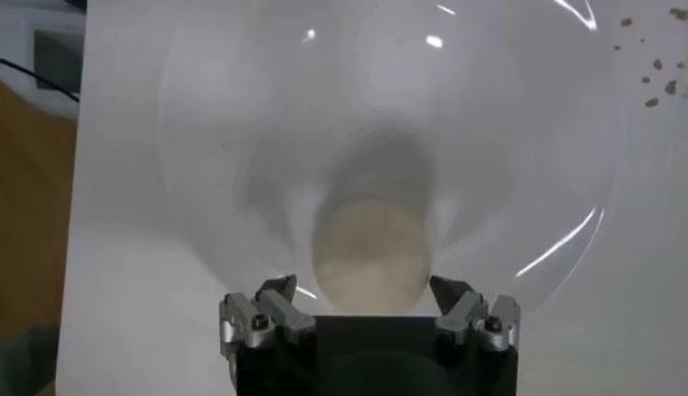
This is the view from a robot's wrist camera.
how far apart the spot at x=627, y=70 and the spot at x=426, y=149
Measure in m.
0.167 metres

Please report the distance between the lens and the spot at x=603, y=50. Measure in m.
0.267 metres

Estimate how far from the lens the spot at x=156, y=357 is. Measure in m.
0.264 metres

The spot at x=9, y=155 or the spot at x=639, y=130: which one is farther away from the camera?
the spot at x=9, y=155

